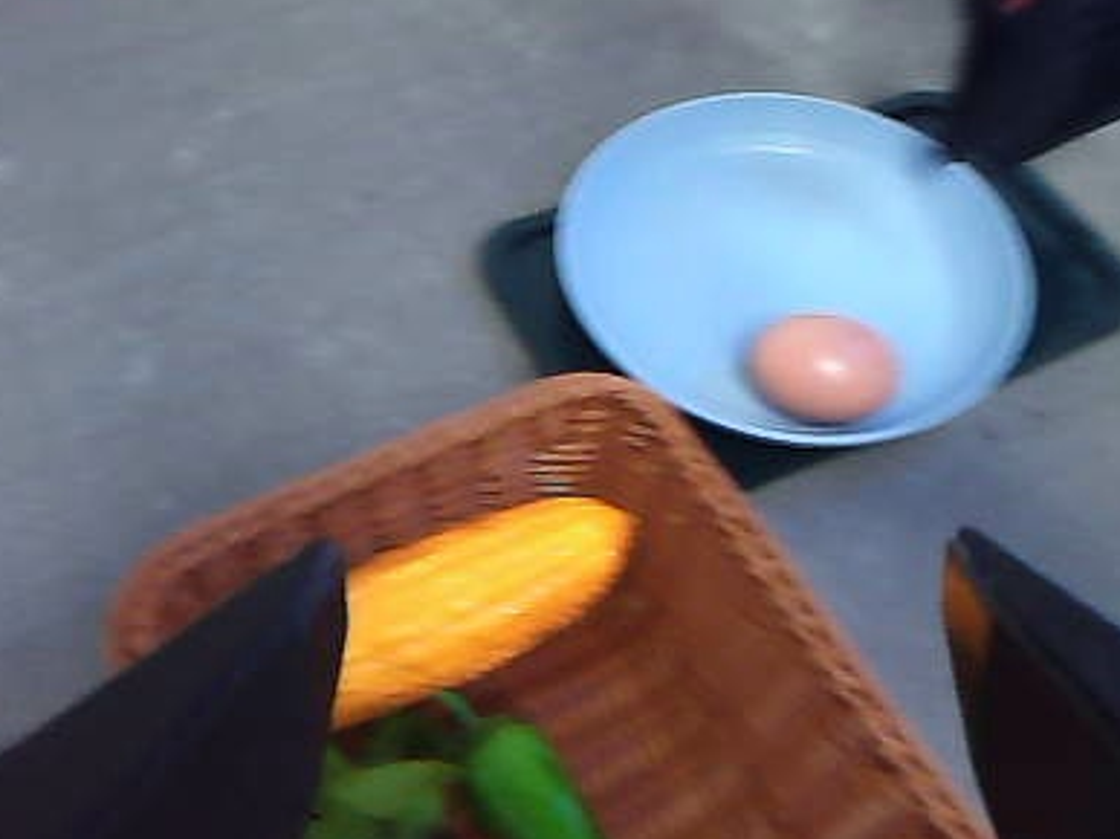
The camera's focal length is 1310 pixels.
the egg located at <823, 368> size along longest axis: 6.1 cm
